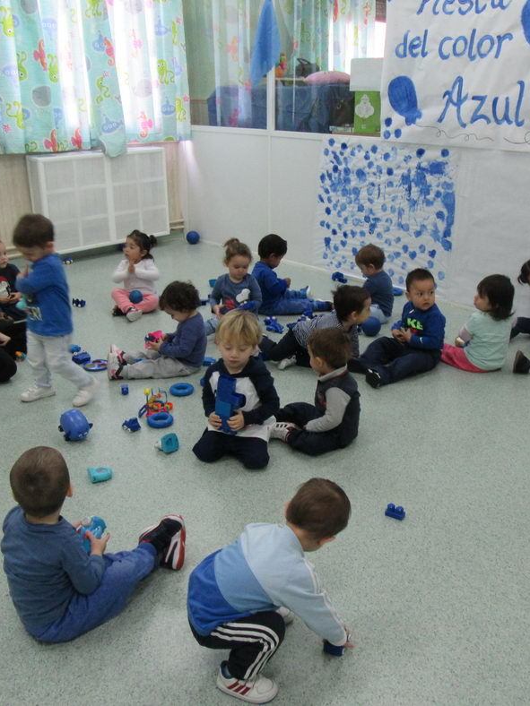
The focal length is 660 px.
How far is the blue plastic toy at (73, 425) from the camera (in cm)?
289.8
